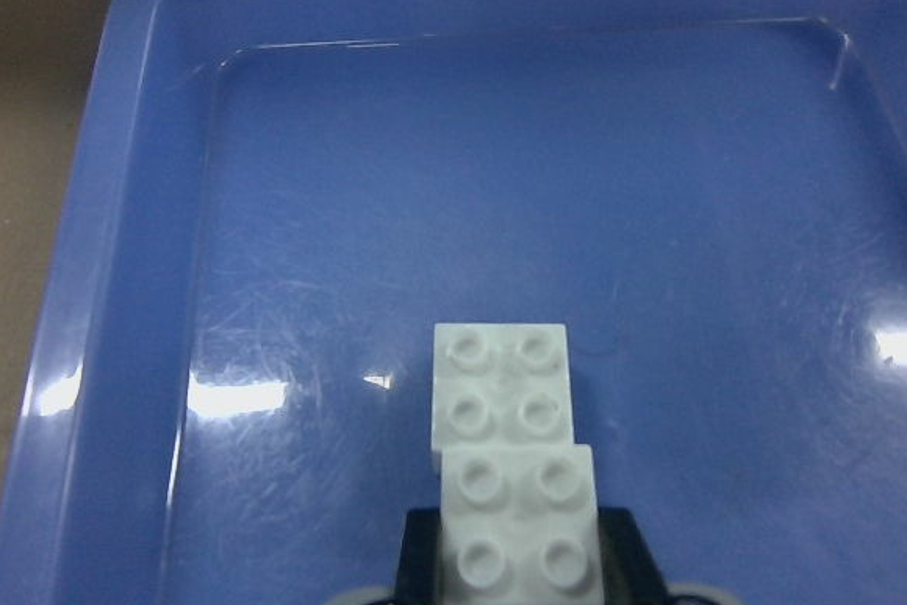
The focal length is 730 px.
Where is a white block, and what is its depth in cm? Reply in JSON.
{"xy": [518, 507], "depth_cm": 14.9}
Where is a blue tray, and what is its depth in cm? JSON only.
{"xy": [668, 136], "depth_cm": 23.2}
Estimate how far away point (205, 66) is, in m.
0.24
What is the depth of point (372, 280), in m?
0.21
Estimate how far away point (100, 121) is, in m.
0.20
